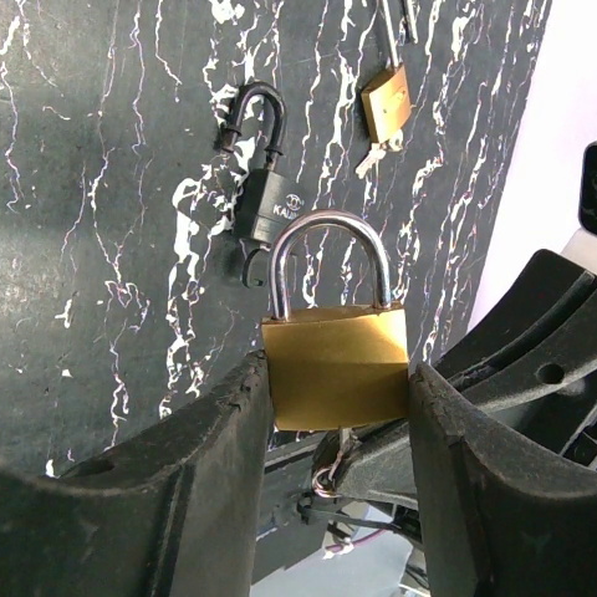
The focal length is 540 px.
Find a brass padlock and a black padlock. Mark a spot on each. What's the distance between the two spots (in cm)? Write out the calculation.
Brass padlock: pixel (336, 347), depth ≈ 13.5 cm
Black padlock: pixel (270, 204), depth ≈ 35.5 cm
Offset in the image plane ≈ 9.0 cm
Depth offset = 35.5 - 13.5 = 22.0 cm
Distance = √(offset in the image plane² + depth offset²) = √(9.0² + 22.0²) = 23.8 cm
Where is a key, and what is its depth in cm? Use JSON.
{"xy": [377, 154], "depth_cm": 47.7}
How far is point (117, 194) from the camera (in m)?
0.292
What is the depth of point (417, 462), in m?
0.133
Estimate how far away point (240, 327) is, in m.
0.400
